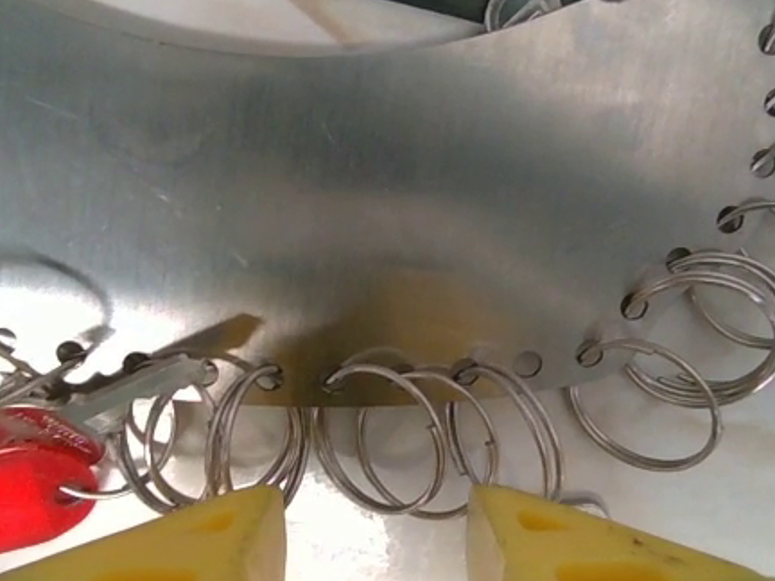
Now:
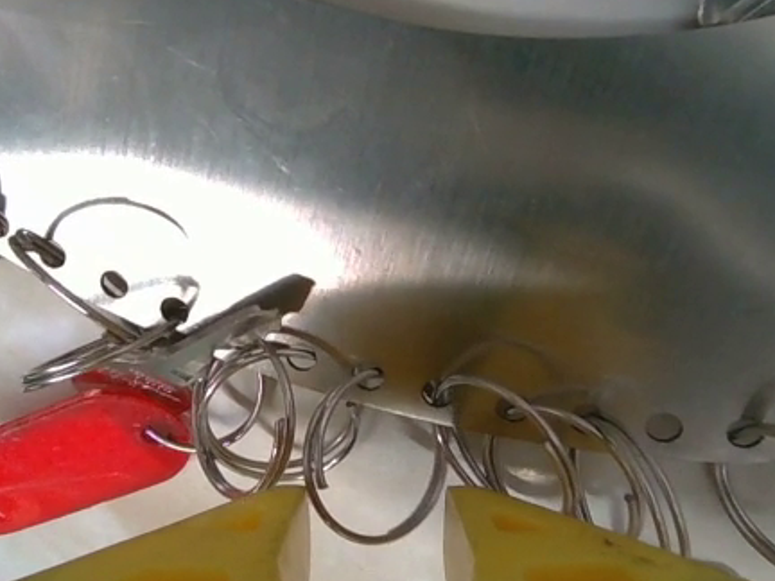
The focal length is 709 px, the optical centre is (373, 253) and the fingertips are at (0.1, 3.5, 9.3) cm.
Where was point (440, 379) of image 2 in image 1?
[331, 366]
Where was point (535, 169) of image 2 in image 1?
[383, 165]
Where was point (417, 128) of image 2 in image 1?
[279, 143]
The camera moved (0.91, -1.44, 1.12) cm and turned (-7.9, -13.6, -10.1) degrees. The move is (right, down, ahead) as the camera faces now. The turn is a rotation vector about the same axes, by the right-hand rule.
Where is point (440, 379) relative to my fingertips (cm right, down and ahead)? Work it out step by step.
Same point in image 1: (331, 366)
Lens distortion: small
Without the rotation = (331, 366) rotated by (7.9, 13.6, 10.1) degrees = (489, 274)
Parallax in y = 274 - 379 = -105 px
Pixels from centre = 274 - 253 = 21 px
Depth = (focal length * move down - pixels from centre * move ahead) / parallax = (709 * (-1.44) - 21 * 1.12) / (-105) = (-1020.96 - 23.52) / (-105) = -1044.48 / (-105) = 9.9 cm
Right of the camera = (x - centre x) * depth / focal length = (440 - 373) * 9.9 / 709 = 0.9 cm
Down from the camera = (y - centre y) * depth / focal length = (379 - 253) * 9.9 / 709 = 1.8 cm
From the fingertips = (right, down, depth) - fingertips = (0.9, 1.8, 9.9) - (0.1, 3.5, 9.3) = (0.8, -1.7, 0.6) cm
Between the fingers? maybe
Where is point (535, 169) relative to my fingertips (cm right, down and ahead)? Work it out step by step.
Same point in image 1: (383, 165)
Lens distortion: small
Without the rotation = (383, 165) rotated by (7.9, 13.6, 10.1) degrees = (583, 77)
Parallax in y = 77 - 169 = -92 px
Pixels from centre = 77 - 253 = -176 px
Depth = (focal length * move down - pixels from centre * move ahead) / parallax = (709 * (-1.44) - (-176) * 1.12) / (-92) = (-1020.96 - (-197.12)) / (-92) = -823.84 / (-92) = 9.0 cm
Right of the camera = (x - centre x) * depth / focal length = (535 - 373) * 9.0 / 709 = 2.1 cm
Down from the camera = (y - centre y) * depth / focal length = (169 - 253) * 9.0 / 709 = -1.1 cm
From the fingertips = (right, down, depth) - fingertips = (2.1, -1.1, 9.0) - (0.1, 3.5, 9.3) = (2.0, -4.6, -0.3) cm
Between the fingers? no
